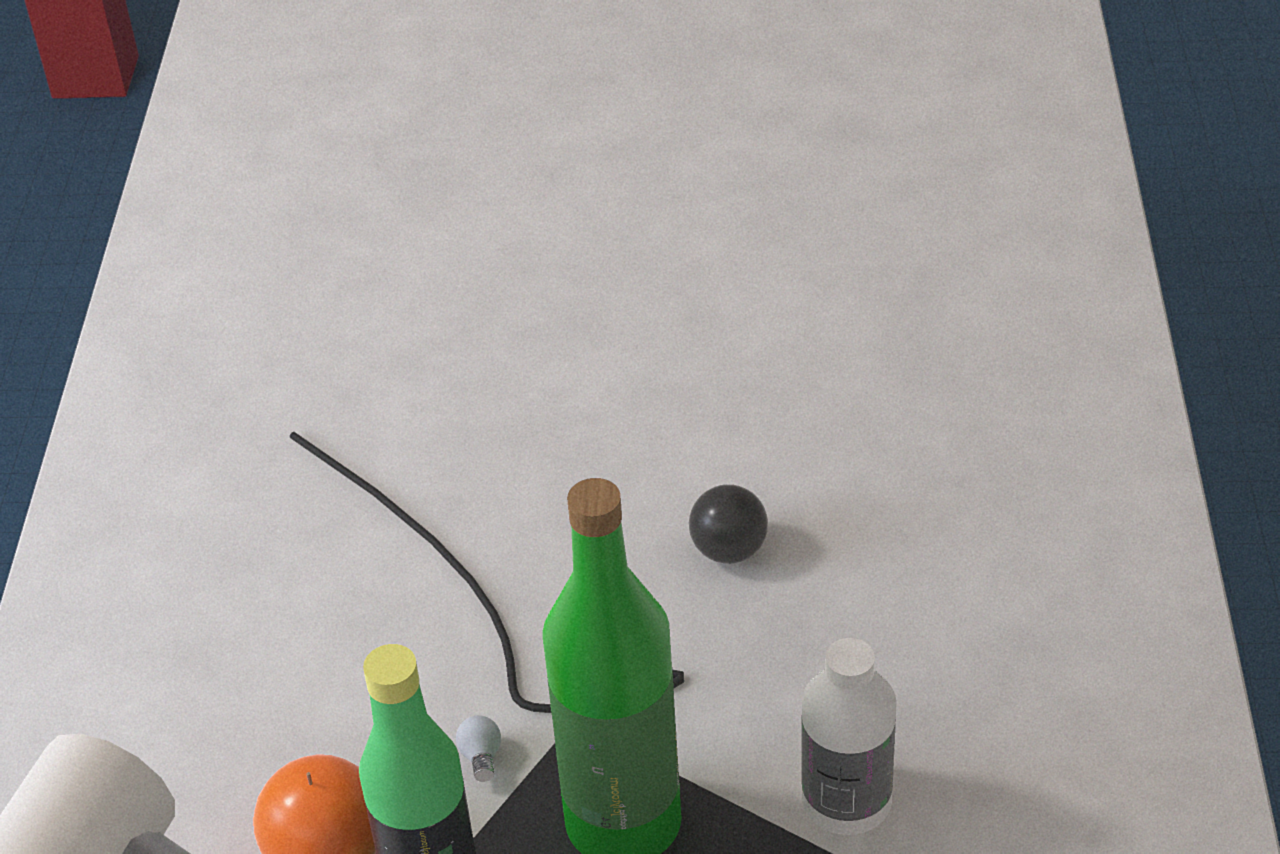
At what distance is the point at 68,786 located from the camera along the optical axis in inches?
33.49

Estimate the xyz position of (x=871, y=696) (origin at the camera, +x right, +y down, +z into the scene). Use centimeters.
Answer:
(14.2, 16.5, 140.0)

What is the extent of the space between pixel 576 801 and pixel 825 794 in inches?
6.24

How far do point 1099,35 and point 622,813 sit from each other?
99.4 centimetres

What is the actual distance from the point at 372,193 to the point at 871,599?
62.5cm

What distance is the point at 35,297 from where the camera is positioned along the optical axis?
3.033 meters

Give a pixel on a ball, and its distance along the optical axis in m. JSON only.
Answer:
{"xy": [728, 524], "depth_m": 1.606}

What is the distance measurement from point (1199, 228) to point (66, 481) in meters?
1.762

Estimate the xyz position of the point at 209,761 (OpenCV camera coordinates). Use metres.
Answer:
(-0.290, 0.225, 1.540)

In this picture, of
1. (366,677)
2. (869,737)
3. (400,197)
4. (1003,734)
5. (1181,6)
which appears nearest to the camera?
(366,677)

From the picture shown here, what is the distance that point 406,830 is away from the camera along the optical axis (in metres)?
1.351

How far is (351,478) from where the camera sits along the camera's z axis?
172.0 centimetres

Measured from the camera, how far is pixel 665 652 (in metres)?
1.351

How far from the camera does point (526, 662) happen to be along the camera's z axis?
1589 mm

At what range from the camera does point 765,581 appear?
163.2cm

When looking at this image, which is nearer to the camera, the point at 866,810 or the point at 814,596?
the point at 866,810

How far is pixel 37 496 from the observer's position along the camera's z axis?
5.674ft

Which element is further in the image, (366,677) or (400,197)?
(400,197)
